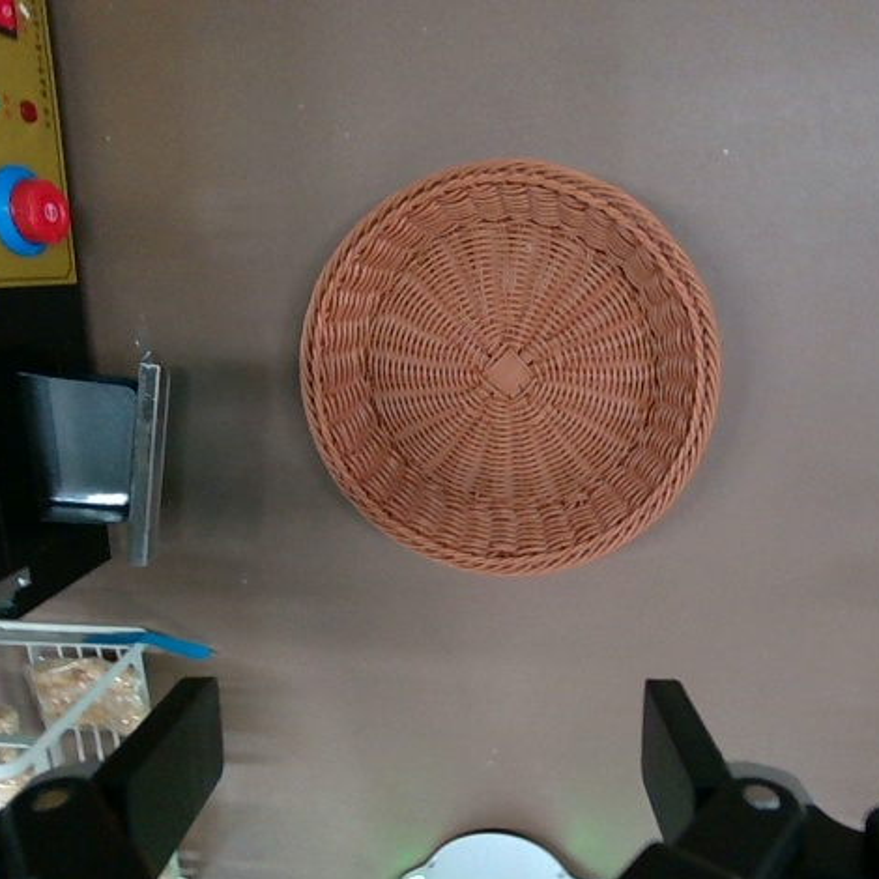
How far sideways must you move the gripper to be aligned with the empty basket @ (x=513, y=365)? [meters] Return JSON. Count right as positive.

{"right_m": 0.031}

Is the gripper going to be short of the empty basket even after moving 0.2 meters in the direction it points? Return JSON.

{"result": true}

